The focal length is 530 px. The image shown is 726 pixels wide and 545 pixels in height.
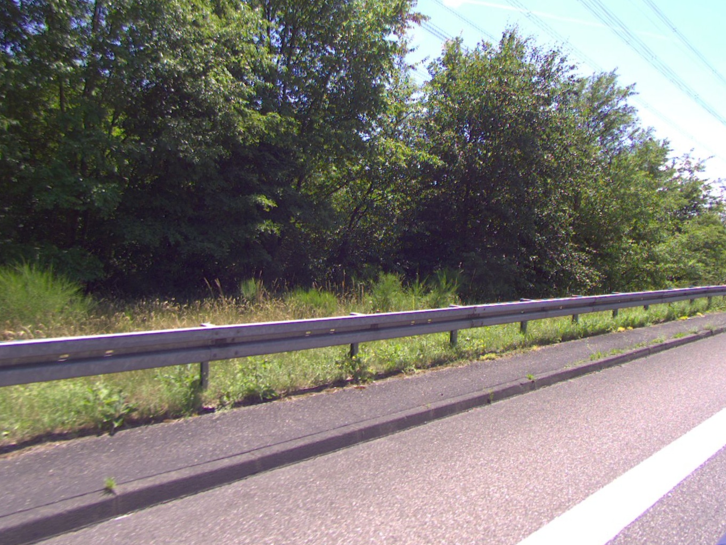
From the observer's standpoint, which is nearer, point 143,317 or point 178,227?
point 143,317

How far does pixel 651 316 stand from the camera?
40.7 feet

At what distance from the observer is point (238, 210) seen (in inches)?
536

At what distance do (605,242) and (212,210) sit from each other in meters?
18.5

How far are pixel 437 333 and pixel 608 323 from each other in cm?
450

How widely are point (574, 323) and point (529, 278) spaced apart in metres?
8.80

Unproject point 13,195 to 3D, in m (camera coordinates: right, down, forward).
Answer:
(-7.61, -1.61, 10.97)

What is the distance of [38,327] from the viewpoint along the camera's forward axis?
7347 mm

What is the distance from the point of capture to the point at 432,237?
19337 mm

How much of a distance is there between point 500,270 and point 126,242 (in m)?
11.4

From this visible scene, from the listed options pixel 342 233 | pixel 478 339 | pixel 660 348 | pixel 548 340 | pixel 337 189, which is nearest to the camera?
pixel 478 339

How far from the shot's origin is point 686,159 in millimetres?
38253

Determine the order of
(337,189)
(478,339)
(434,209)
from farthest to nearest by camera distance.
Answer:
(337,189) → (434,209) → (478,339)

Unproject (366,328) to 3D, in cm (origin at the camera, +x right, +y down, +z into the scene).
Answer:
(4, 60, 594)

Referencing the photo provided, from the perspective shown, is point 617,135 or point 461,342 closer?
point 461,342

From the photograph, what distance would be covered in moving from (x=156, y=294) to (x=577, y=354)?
836 centimetres

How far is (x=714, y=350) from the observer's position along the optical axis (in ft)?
31.7

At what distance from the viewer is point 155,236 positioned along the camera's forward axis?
11434 millimetres

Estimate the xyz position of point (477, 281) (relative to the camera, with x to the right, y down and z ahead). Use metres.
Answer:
(3.53, 0.26, 16.67)

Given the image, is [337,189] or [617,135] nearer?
[337,189]

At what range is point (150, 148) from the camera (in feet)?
35.0

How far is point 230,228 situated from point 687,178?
37.1m

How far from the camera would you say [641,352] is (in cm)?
898
